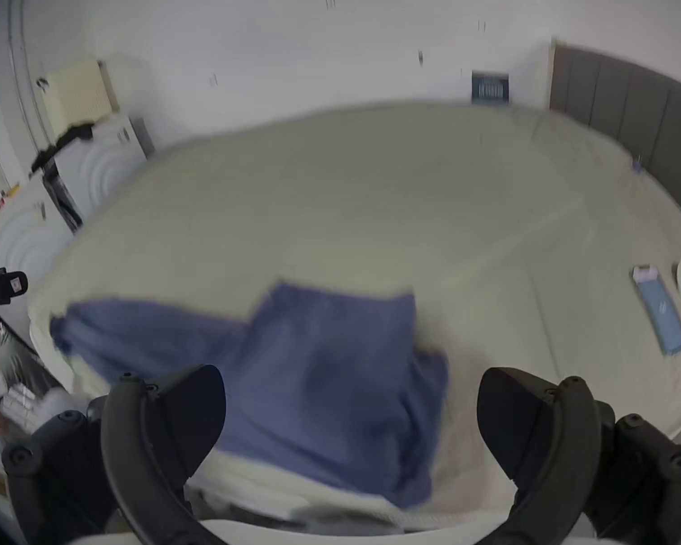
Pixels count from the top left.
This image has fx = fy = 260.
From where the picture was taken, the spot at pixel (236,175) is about 60.0 cm away.
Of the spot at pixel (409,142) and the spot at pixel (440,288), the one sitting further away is the spot at pixel (409,142).
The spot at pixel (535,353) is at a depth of 20.4 cm.
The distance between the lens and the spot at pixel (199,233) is 45.0 cm.
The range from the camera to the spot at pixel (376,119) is 71.8 cm.
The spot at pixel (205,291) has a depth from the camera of 34.3 cm.
